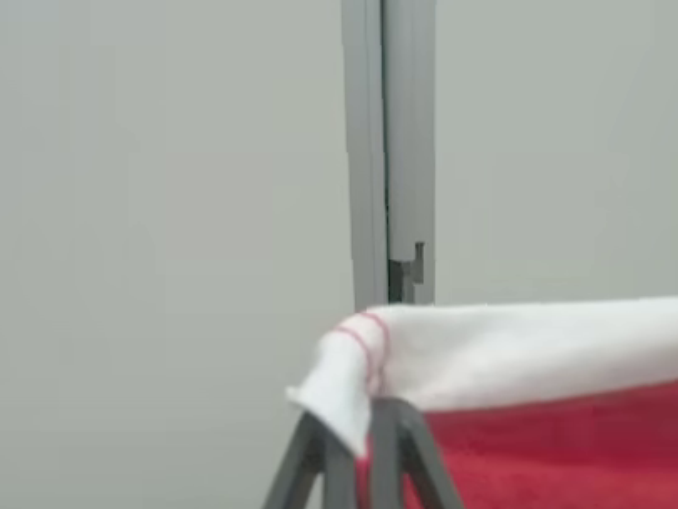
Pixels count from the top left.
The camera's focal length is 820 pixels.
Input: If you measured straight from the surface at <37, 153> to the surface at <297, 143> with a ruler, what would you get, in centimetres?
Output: 18.4 cm
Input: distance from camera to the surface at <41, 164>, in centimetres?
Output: 59.2 cm
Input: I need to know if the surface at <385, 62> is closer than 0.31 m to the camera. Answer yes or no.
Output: no
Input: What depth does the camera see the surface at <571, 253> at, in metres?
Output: 0.718 m
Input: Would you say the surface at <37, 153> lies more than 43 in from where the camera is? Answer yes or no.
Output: no
